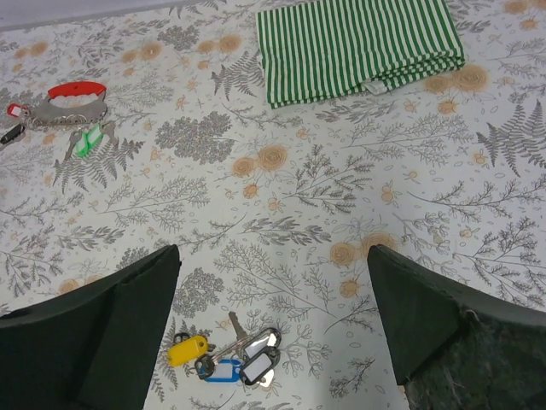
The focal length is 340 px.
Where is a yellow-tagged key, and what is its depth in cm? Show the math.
Location: (194, 346)
Opposite edges: (167, 359), (206, 342)
Apparent span = sqrt((206 - 167)^2 + (359 - 342)^2) = 43 px
Real span ≈ 4.8 cm
Depth = focal length * real span / apparent span = 340 * 4.8 / 43 = 38.0 cm
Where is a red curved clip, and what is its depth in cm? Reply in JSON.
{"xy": [77, 89], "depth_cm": 57.9}
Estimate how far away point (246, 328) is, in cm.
37.2
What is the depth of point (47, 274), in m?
0.45
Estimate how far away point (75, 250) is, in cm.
45.7
